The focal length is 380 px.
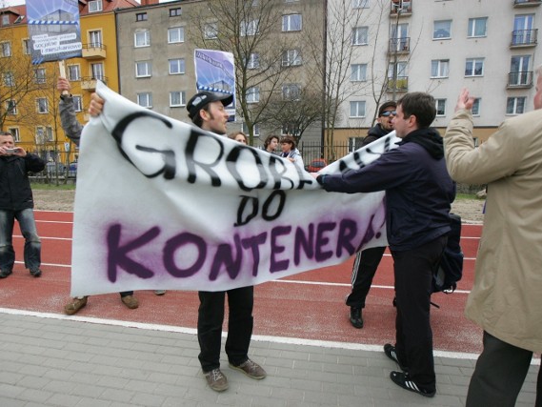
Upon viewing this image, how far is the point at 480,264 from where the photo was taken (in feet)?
7.32

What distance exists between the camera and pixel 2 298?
15.8ft

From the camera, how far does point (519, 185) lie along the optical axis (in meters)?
2.00

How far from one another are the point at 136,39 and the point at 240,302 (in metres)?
37.1

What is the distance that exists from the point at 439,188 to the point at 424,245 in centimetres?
42

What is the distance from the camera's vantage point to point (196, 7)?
29693 millimetres

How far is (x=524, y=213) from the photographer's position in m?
1.99

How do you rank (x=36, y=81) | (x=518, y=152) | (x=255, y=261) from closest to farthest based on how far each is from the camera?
(x=518, y=152) → (x=255, y=261) → (x=36, y=81)

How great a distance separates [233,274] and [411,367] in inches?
59.4

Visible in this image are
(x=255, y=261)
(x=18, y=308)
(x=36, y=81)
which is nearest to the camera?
(x=255, y=261)

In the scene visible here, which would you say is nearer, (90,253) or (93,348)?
(90,253)

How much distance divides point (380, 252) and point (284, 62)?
64.4 feet

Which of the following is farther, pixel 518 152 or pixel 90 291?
pixel 90 291

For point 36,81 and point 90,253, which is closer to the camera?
point 90,253

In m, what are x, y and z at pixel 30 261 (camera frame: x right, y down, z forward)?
(-3.63, 0.88, 5.69)

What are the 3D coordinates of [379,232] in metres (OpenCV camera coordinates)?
(1.06, 0.28, 3.79)

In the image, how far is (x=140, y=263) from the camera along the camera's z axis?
106 inches

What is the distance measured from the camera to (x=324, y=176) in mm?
3121

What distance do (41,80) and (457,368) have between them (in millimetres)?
28599

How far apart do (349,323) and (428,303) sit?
1.47 metres

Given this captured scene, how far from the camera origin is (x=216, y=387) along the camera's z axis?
2893 millimetres

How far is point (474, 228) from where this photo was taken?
31.4 ft

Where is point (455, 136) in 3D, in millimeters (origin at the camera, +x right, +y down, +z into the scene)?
(1106, -399, 2331)
